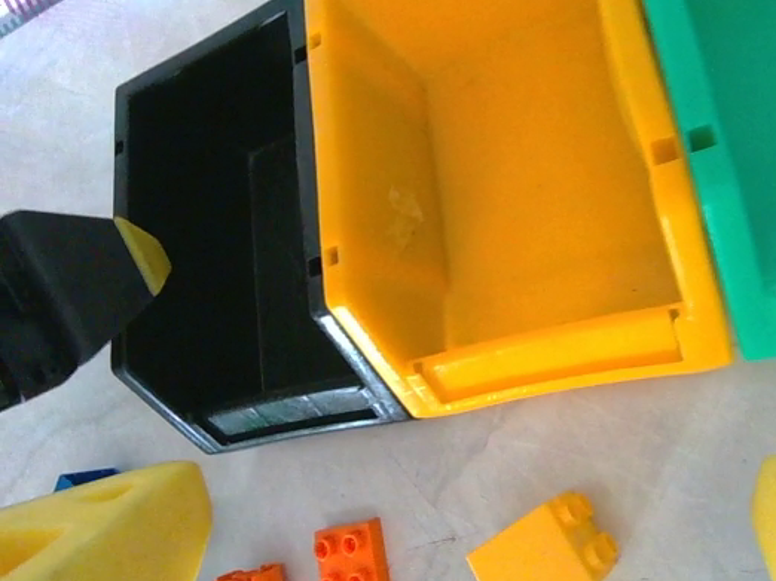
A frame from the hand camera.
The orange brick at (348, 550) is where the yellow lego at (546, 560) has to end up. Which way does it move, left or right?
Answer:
Left.
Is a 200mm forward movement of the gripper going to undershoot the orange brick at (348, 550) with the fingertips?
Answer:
No.
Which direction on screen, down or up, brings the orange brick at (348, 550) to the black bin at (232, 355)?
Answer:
Up.
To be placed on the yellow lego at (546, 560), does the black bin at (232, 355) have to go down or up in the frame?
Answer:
Down.
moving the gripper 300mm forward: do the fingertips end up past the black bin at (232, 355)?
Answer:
Yes.
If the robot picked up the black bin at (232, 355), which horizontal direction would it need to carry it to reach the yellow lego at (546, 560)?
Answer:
Right.
